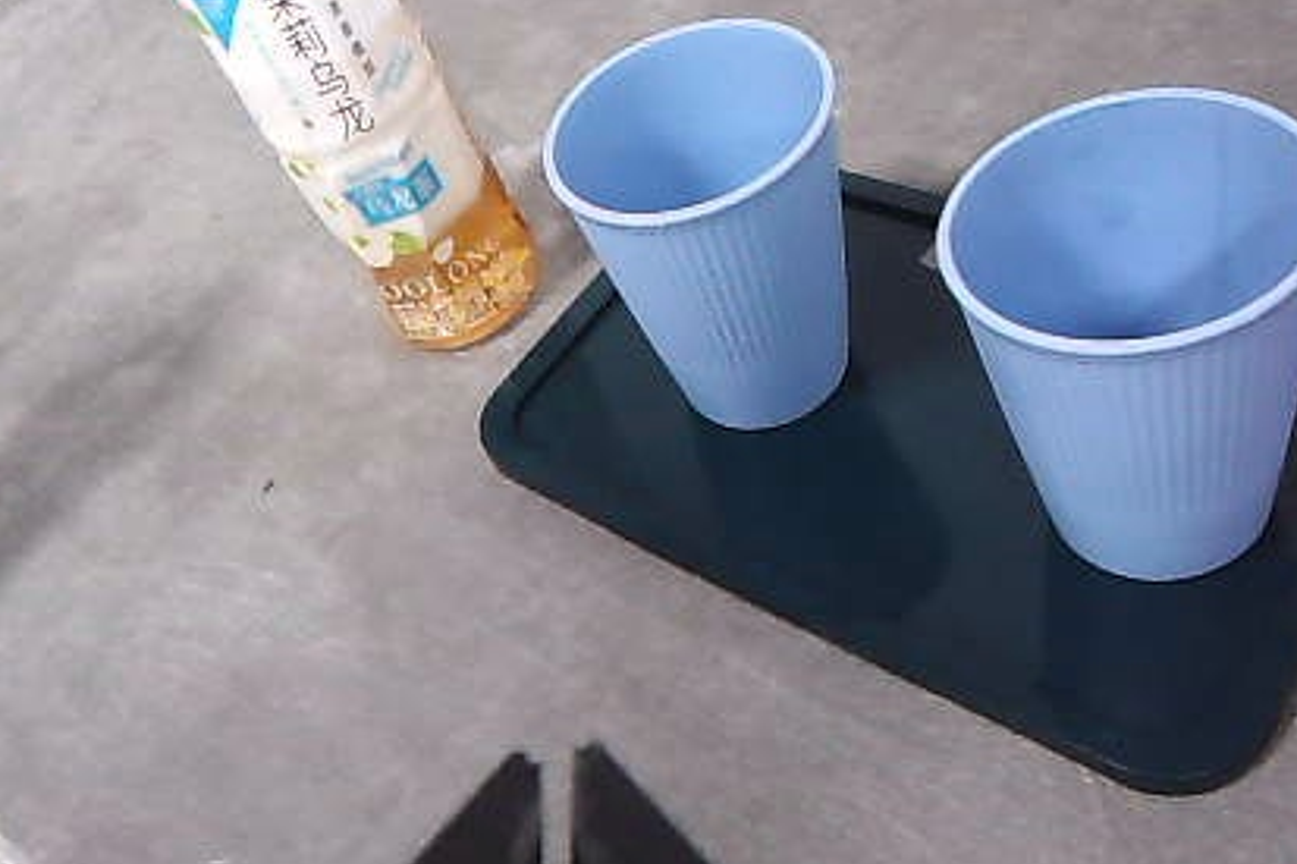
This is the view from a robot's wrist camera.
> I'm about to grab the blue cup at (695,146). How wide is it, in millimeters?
Around 73 millimeters
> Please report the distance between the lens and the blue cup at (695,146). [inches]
Around 17.1 inches
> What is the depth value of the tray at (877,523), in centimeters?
Around 42.0 centimeters
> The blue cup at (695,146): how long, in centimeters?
Around 12.0 centimeters
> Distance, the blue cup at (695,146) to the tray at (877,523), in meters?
Around 0.128 meters
